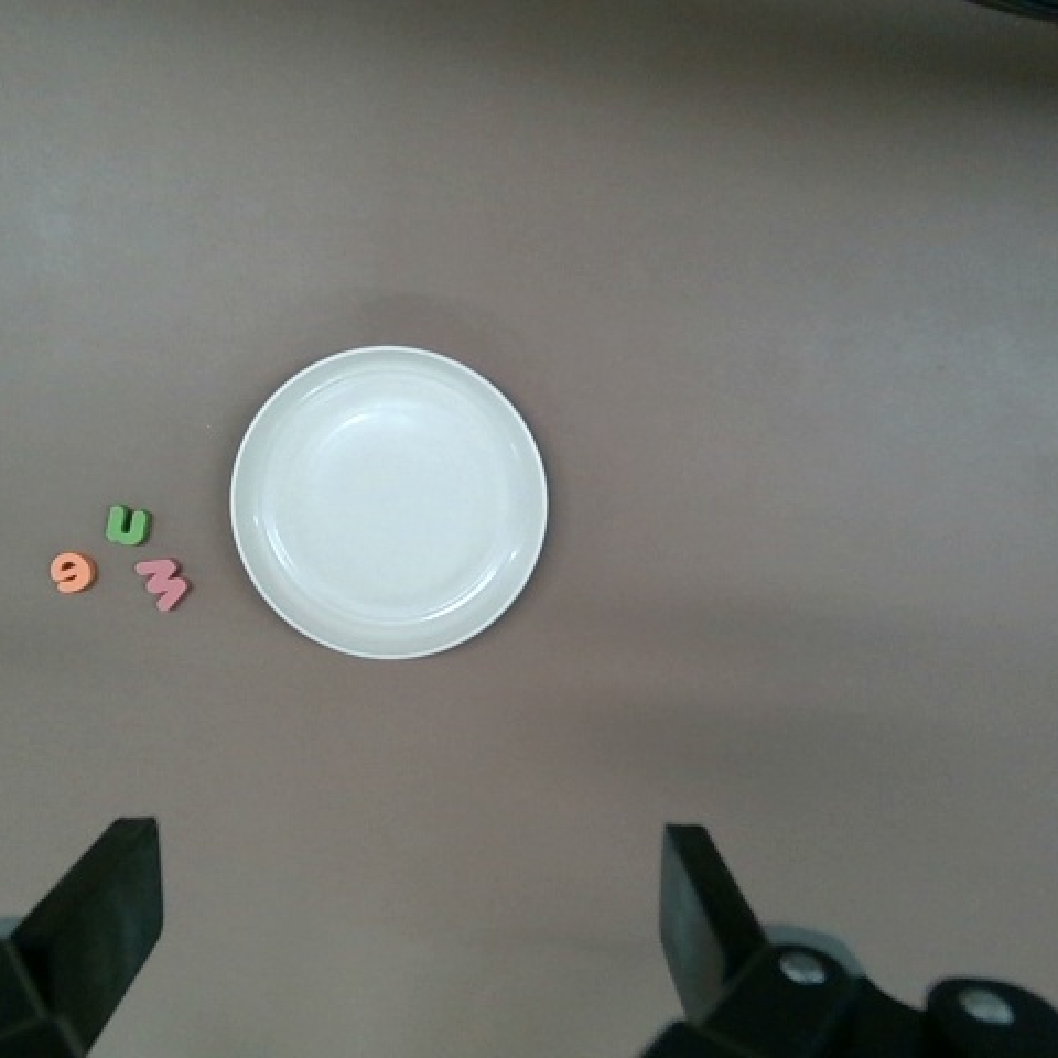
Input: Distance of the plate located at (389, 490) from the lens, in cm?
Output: 55.3
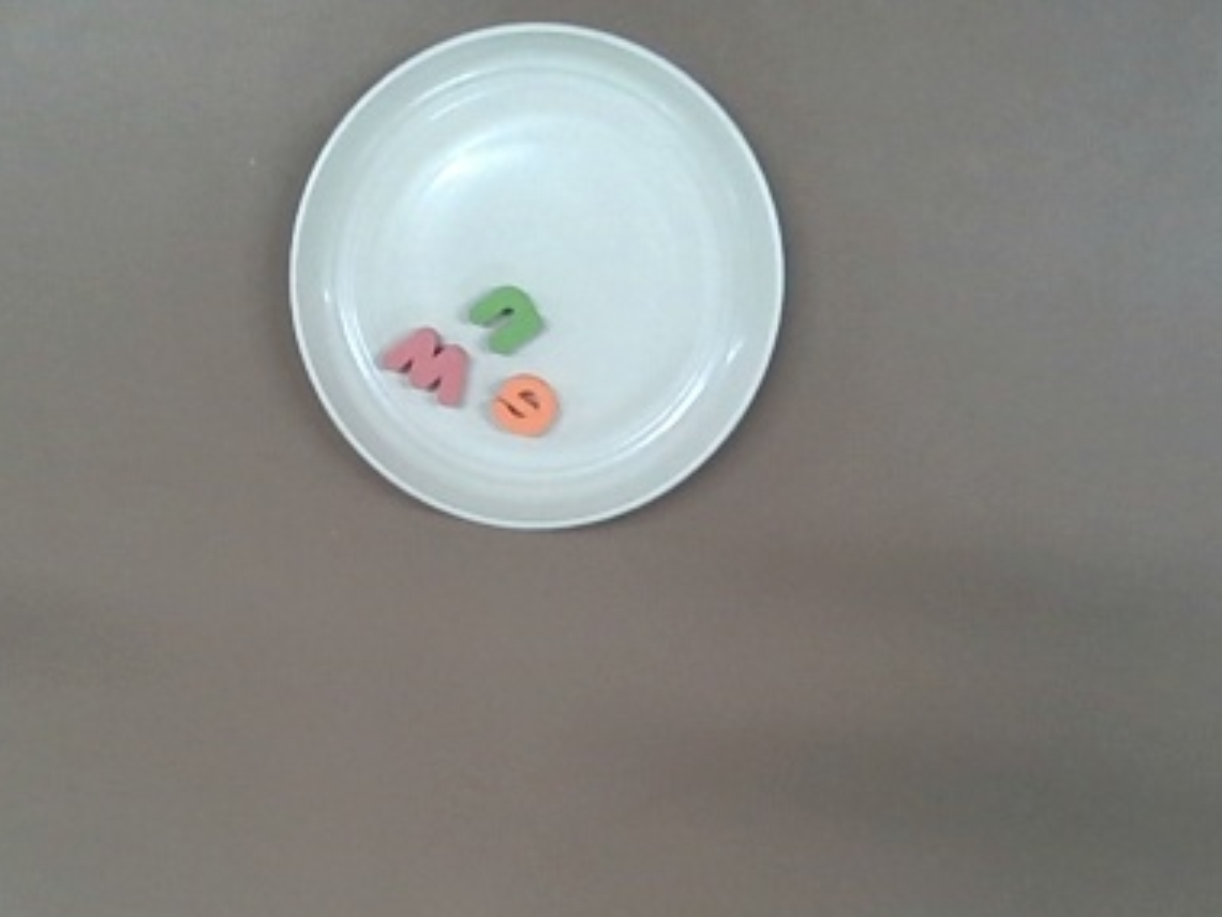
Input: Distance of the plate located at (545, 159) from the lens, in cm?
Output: 50.2
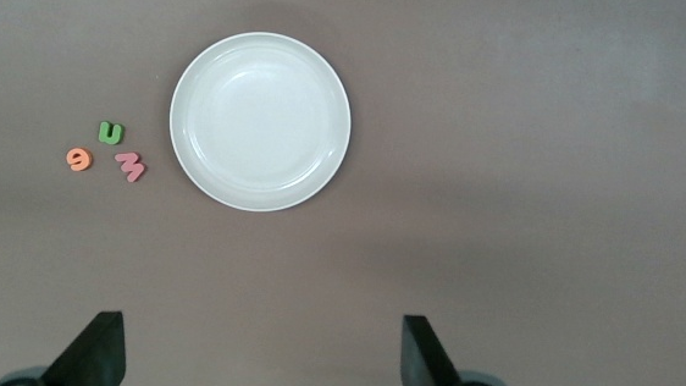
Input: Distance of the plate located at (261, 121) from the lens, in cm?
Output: 53.7
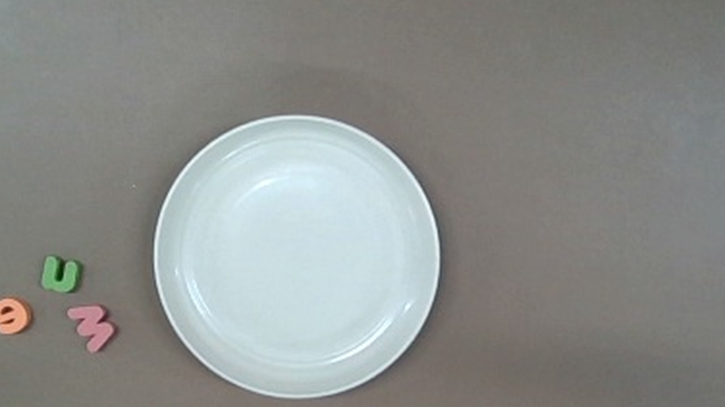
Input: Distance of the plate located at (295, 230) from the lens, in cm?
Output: 53.4
